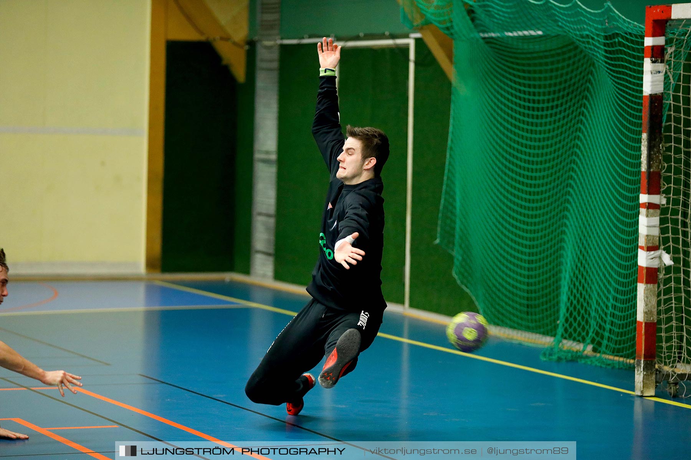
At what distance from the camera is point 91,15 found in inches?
1152

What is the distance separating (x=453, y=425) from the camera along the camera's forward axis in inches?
541

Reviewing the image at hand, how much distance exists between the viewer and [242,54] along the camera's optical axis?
30639 millimetres

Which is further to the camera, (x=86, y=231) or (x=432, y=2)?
(x=86, y=231)

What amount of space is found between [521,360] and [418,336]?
8.78 ft

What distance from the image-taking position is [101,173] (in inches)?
1172

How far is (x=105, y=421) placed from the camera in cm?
1329

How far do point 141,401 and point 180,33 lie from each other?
16.1 metres

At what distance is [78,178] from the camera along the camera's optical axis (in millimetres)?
29536

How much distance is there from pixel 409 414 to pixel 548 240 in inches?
259

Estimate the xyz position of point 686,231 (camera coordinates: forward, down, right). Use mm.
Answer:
(17858, 13, 3323)

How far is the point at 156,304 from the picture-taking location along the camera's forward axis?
24898mm

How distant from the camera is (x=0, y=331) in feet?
66.6

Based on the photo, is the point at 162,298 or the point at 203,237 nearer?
the point at 162,298

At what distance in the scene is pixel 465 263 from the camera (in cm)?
2186

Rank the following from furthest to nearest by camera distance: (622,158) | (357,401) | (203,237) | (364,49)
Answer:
1. (203,237)
2. (364,49)
3. (622,158)
4. (357,401)

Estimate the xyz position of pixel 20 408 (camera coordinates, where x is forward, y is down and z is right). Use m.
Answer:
(13.94, 1.36, -2.47)

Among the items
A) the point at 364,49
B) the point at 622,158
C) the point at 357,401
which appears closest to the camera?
the point at 357,401

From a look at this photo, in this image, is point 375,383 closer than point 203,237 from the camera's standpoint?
Yes

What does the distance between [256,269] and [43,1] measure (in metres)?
5.59

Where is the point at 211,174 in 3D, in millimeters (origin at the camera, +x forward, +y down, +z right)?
(30911, -941, -2260)

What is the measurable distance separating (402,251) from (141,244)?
268 inches

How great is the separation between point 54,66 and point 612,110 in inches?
504
